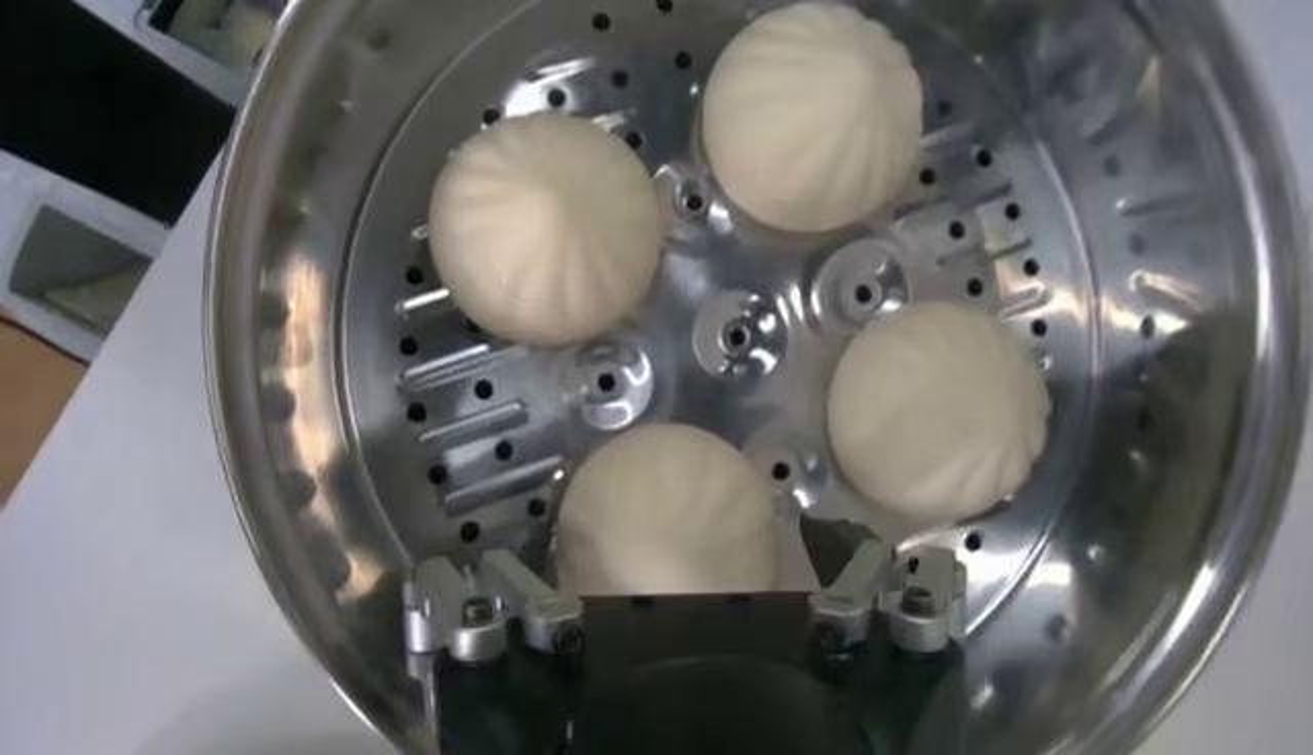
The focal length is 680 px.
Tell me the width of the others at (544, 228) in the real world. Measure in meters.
0.071 meters

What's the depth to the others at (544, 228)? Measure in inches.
7.7 inches

